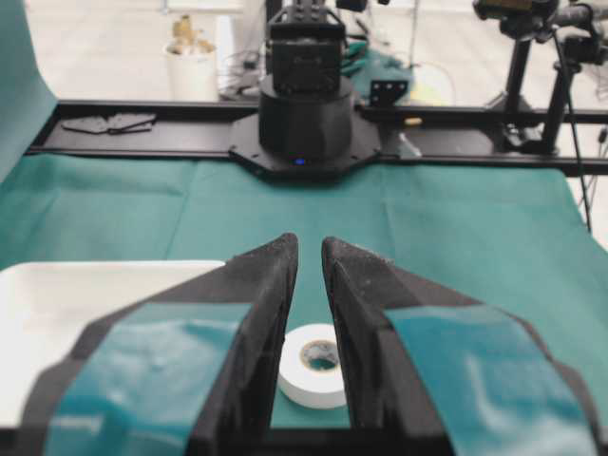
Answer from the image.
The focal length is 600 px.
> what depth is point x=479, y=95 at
Approximately 319.1 centimeters
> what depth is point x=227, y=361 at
Approximately 8.9 centimeters
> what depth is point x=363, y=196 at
Approximately 76.2 centimeters
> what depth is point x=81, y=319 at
Approximately 55.3 centimeters
